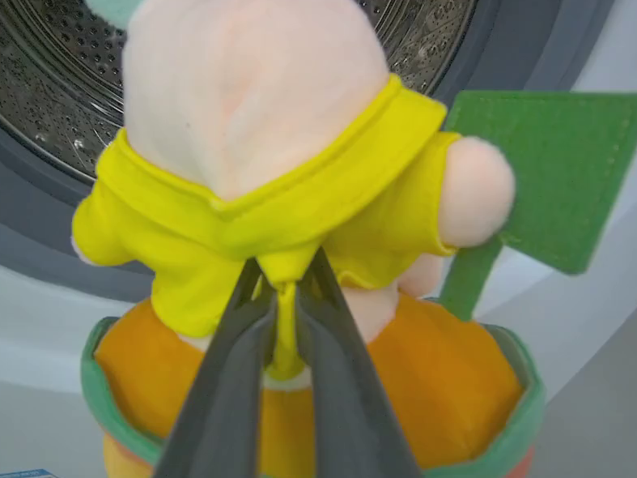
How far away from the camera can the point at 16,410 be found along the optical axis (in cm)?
27.1

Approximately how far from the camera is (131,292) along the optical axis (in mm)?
238

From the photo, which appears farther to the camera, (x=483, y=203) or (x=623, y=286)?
(x=623, y=286)

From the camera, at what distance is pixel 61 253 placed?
208 millimetres

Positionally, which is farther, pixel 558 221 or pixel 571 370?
pixel 571 370

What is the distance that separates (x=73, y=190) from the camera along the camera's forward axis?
0.25 metres

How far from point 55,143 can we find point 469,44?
27.4cm

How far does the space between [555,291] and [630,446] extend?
0.36 metres

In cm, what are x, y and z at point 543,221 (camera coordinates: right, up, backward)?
(5.1, 0.4, -9.3)

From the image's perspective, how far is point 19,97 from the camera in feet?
0.80

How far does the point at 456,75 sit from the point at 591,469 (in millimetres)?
493

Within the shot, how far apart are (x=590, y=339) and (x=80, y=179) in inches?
17.26

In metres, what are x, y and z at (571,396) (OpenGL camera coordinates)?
(0.328, -0.206, -0.533)

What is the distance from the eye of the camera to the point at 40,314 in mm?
237

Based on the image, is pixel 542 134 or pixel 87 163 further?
pixel 87 163

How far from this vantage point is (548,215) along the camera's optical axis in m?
0.09

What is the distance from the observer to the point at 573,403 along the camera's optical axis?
0.53m
